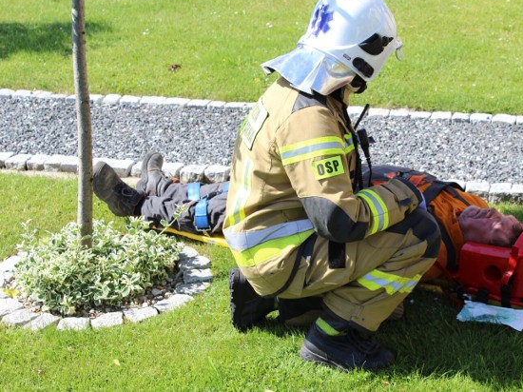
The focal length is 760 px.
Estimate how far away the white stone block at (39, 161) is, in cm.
635.2
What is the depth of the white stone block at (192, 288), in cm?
450.8
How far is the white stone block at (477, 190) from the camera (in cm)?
555.1
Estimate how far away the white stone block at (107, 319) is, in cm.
412.5
